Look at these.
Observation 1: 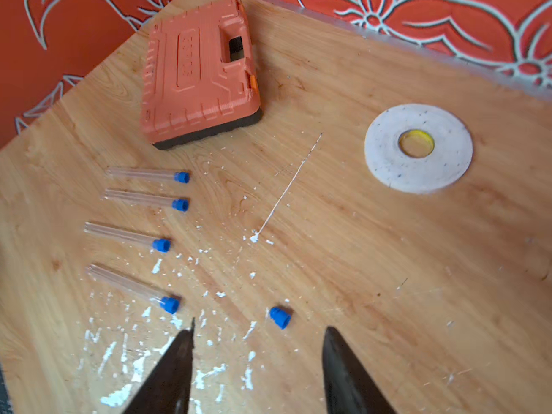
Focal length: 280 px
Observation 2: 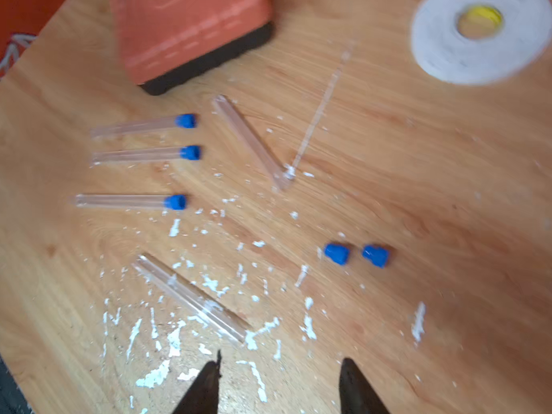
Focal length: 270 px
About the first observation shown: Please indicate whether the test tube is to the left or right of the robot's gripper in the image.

Left

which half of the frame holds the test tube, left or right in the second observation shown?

Left

